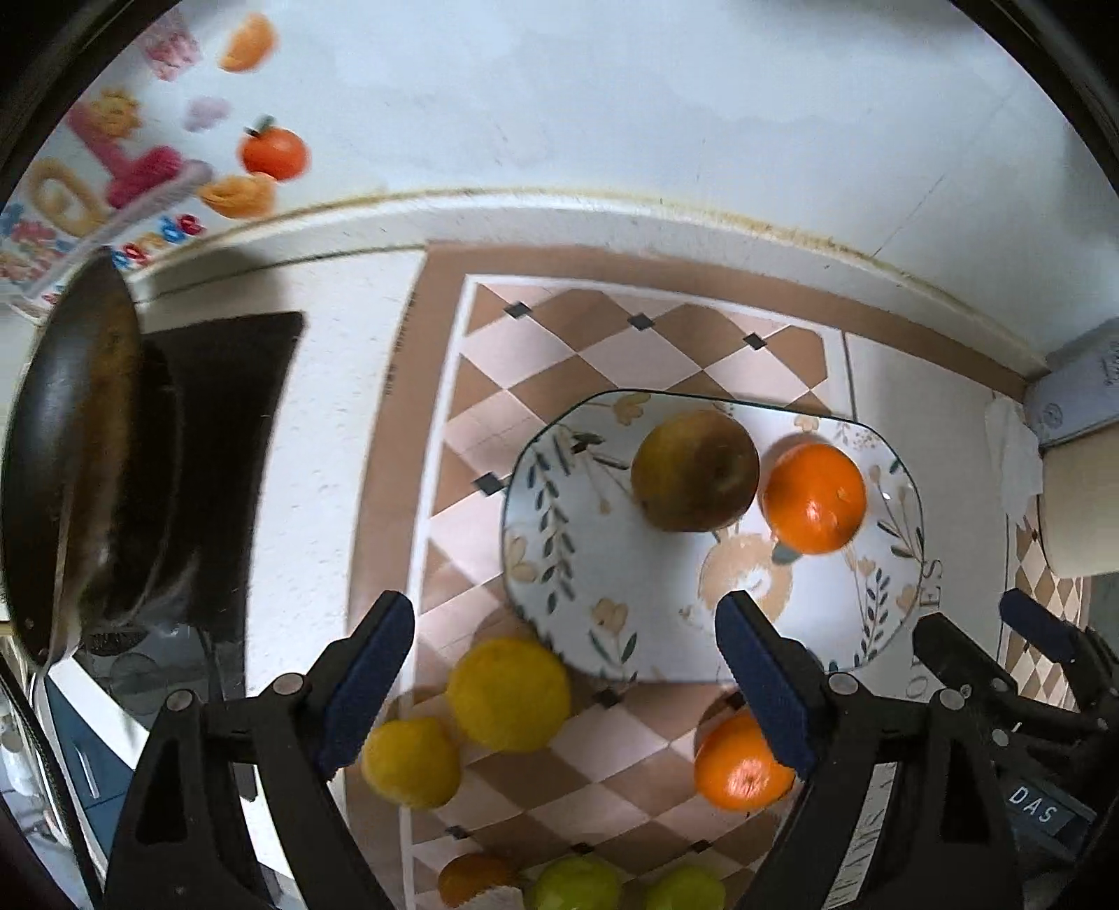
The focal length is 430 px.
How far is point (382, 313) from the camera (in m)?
0.274
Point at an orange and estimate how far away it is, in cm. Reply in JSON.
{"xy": [814, 496], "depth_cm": 19.3}
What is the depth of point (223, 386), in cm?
26.1
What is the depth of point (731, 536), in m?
0.236
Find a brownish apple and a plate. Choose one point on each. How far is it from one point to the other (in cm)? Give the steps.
Brownish apple: pixel (694, 470), depth: about 18.6 cm
Plate: pixel (560, 561), depth: about 23.1 cm
Gap across the image: about 7.8 cm
Depth gap = 23.1 - 18.6 = 4.5 cm
Distance = sqrt(gap across the image^2 + depth gap^2) = sqrt(7.8^2 + 4.5^2) = 9.0 cm
